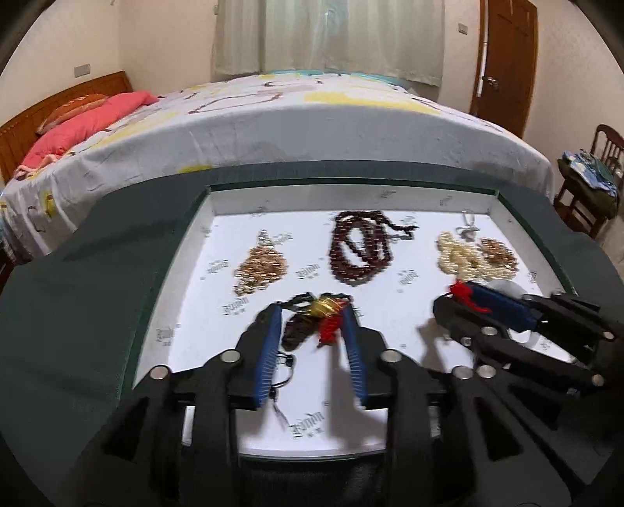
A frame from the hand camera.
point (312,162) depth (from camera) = 346 millimeters
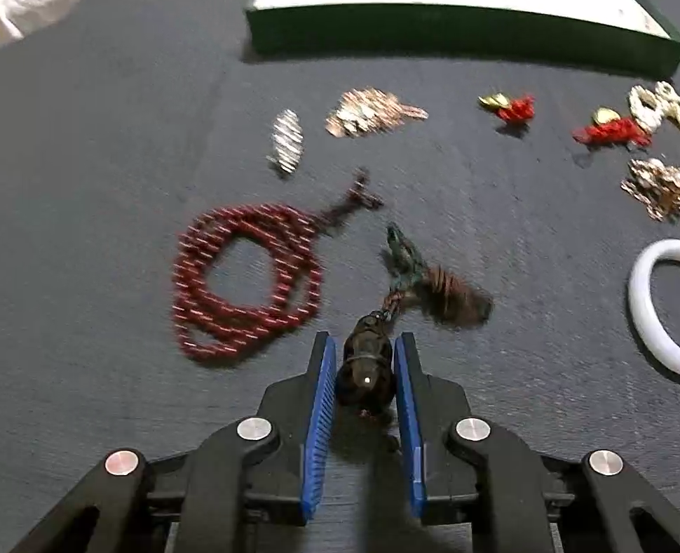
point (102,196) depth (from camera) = 206 millimeters
